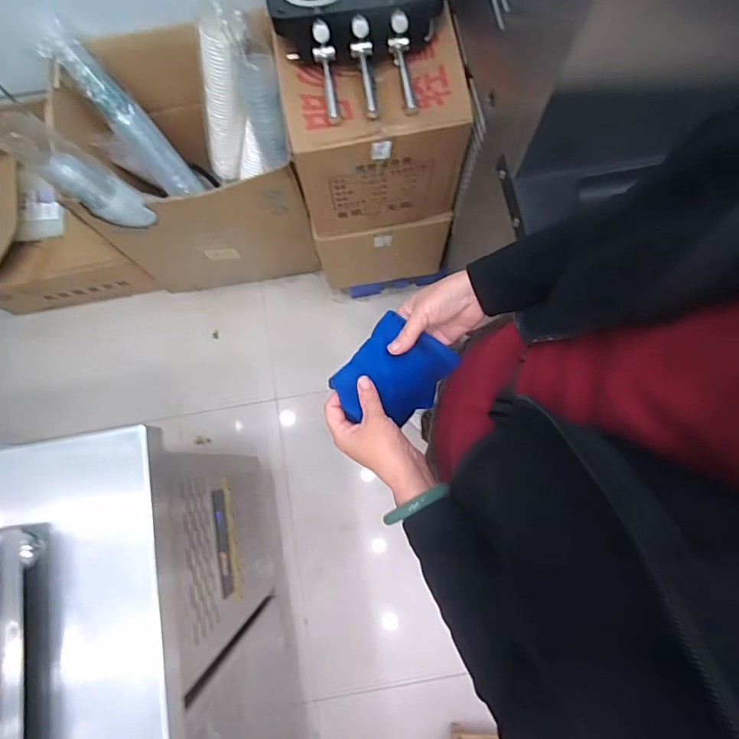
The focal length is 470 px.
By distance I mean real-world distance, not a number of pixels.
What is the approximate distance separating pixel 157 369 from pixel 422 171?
91.1cm

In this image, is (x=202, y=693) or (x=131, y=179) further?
(x=131, y=179)

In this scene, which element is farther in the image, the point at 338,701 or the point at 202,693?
the point at 338,701

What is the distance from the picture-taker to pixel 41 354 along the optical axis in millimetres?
1321

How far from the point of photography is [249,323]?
1.354 m

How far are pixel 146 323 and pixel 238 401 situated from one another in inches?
13.72

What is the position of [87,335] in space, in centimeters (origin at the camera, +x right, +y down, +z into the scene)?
(-80.2, -9.7, 133.9)

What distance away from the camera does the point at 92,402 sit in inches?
51.43

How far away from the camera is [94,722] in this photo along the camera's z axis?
651 millimetres

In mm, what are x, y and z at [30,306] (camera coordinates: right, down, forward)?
(-923, -172, 1284)

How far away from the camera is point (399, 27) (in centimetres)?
74.9

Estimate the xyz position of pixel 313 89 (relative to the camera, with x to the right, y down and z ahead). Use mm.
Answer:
(-95, -471, 793)

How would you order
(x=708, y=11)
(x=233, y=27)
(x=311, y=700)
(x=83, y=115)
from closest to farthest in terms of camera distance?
(x=708, y=11) → (x=233, y=27) → (x=83, y=115) → (x=311, y=700)

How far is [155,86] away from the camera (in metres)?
1.080

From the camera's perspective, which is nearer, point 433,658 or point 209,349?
point 433,658

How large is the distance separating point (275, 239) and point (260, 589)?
86.3 cm

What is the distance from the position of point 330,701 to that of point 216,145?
140.0 centimetres

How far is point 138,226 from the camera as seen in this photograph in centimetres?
101.5

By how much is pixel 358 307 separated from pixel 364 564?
2.300 feet

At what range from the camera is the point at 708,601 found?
0.149 metres

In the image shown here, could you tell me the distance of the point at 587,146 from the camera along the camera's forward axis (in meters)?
0.622

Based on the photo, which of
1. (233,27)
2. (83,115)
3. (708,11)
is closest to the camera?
(708,11)

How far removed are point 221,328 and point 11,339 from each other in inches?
22.84
